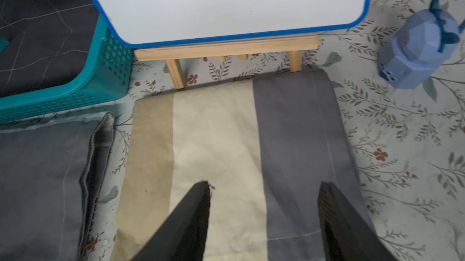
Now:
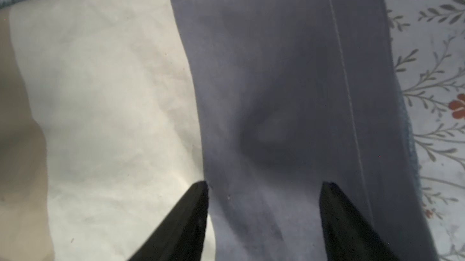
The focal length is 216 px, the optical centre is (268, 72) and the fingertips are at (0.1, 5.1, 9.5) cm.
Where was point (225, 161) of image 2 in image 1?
[272, 170]
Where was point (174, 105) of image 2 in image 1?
[249, 142]
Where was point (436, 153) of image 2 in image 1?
[371, 177]
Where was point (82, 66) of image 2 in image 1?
[206, 121]
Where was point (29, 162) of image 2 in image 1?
[164, 170]
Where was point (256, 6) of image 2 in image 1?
[290, 103]
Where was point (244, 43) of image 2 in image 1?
[283, 116]
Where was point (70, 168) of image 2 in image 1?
[186, 174]
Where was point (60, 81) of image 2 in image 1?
[193, 128]
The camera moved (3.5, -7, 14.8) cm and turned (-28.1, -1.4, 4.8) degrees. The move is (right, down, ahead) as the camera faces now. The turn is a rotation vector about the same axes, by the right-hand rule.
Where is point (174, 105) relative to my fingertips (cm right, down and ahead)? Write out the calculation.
Match in image 1: (249, 142)
Lens distortion: small
With the camera's turn undone = (249, 142) rotated by (28.1, 1.4, -4.8) degrees = (256, 35)
Shift in x = 256 - 174 = 82 px
Pixels from centre = 256 - 268 = -12 px
Depth = (focal length * move right - pixels from centre * move ahead) / shift = (216 * 3.5 - (-12) * 14.8) / 82 = (756 - (-177.6)) / 82 = 933.6 / 82 = 11.4 cm
Right of the camera = (x - centre x) * depth / focal length = (174 - 268) * 11.4 / 216 = -5.0 cm
Down from the camera = (y - centre y) * depth / focal length = (105 - 72) * 11.4 / 216 = 1.7 cm
Offset = (right, down, depth) - fingertips = (-5.0, 1.7, 11.4) - (0.1, 5.1, 9.5) = (-5.1, -3.4, 1.9) cm
If I closed now, would that point be between the fingertips? no
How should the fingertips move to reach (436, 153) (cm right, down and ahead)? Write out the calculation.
Match in image 1: (371, 177)
Lens distortion: small
With the camera's turn undone = (371, 177) rotated by (28.1, 1.4, -4.8) degrees = (371, 56)
Shift in y = 56 - 153 = -97 px
Pixels from centre = 56 - 72 = -16 px
Depth = (focal length * move down - pixels from centre * move ahead) / shift = (216 * (-7) - (-16) * 14.8) / (-97) = (-1512 - (-236.8)) / (-97) = -1275.2 / (-97) = 13.1 cm
Right of the camera ~ 10.2 cm
Down from the camera ~ 4.6 cm
Offset = (right, down, depth) - fingertips = (10.2, 4.6, 13.1) - (0.1, 5.1, 9.5) = (10.1, -0.5, 3.6) cm
If I closed now, would that point be between the fingertips? no
